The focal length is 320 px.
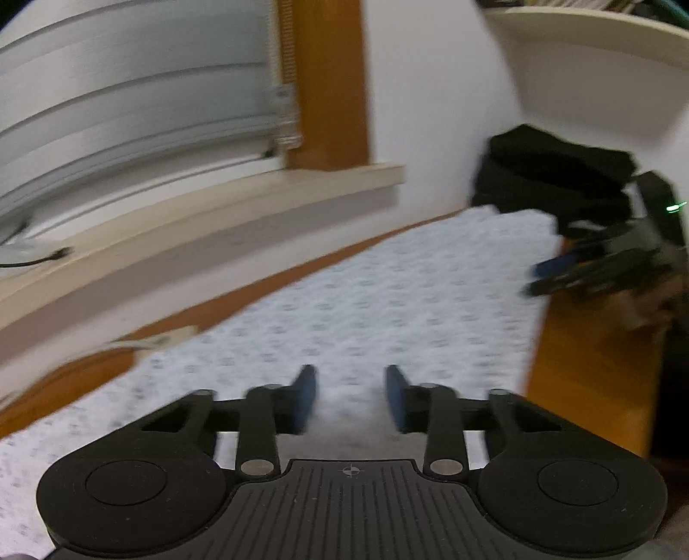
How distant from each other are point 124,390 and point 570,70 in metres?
1.03

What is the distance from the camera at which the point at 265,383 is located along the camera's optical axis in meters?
0.23

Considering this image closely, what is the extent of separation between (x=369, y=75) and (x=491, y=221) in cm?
31.9

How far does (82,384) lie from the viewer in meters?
0.23

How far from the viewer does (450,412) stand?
0.272 feet

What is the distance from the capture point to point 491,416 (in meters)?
0.08

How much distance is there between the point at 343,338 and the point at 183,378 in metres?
0.14

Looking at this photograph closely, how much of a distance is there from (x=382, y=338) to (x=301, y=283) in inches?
4.85

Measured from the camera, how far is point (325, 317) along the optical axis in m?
0.31

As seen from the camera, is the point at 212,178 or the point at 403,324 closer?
the point at 403,324

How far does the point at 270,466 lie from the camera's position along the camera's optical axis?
60 mm

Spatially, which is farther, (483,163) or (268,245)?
(483,163)

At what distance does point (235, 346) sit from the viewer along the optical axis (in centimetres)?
26.5

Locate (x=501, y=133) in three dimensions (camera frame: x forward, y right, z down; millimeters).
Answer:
(590, 324, -352)

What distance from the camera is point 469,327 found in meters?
0.28

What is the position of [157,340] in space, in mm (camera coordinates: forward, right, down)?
(289, -201, 47)
